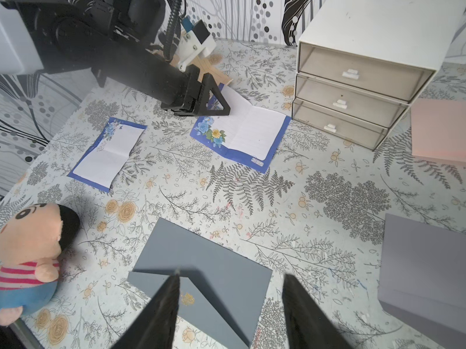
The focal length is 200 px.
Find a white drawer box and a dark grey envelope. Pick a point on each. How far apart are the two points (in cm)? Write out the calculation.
White drawer box: pixel (353, 101), depth ≈ 28.2 cm
Dark grey envelope: pixel (232, 280), depth ≈ 30.0 cm
Offset in the image plane ≈ 30.3 cm
Depth offset = 30.0 - 28.2 = 1.8 cm
Distance = √(offset in the image plane² + depth offset²) = √(30.3² + 1.8²) = 30.4 cm
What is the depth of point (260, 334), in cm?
26.7
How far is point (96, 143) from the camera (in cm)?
48.4
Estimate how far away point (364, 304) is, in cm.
25.5
